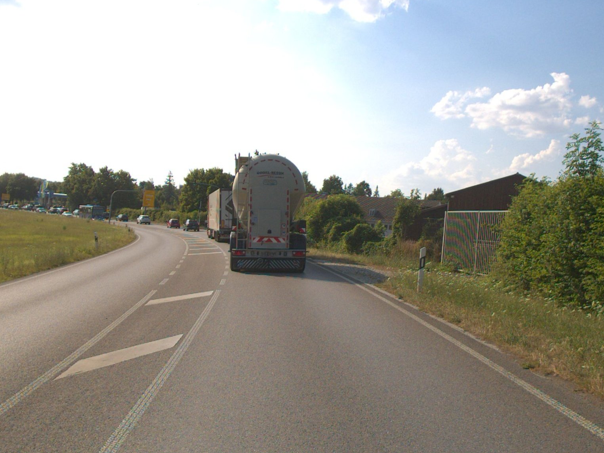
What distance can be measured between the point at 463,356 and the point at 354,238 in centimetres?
2780

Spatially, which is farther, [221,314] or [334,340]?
[221,314]

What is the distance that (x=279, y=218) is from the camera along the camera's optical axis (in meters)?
20.7

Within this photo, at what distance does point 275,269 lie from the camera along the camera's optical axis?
68.0 ft

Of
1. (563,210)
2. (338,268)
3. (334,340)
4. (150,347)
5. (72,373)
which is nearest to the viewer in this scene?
(72,373)

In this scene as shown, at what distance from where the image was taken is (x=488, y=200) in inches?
2378

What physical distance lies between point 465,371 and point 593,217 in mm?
7435

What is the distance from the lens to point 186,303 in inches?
494

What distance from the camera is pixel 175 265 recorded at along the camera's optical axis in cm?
2389

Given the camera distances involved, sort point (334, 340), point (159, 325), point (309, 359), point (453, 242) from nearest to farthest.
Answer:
point (309, 359) → point (334, 340) → point (159, 325) → point (453, 242)

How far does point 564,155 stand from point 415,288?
4405 mm

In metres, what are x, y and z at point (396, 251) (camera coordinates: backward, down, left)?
(-31.77, 1.19, -4.71)

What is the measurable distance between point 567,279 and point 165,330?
28.5 ft

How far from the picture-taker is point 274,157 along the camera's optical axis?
21.3m

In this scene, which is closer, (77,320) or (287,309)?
(77,320)

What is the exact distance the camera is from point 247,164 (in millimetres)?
21059

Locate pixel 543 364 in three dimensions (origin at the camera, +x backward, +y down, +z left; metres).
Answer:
(-7.06, 1.46, -2.67)

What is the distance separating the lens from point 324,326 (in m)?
9.89

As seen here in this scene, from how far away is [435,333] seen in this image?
9313mm

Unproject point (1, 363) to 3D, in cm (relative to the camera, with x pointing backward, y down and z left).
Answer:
(-706, 143, 329)

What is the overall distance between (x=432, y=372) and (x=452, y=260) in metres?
21.3

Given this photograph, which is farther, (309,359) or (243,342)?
(243,342)

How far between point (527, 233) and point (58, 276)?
13.4 m
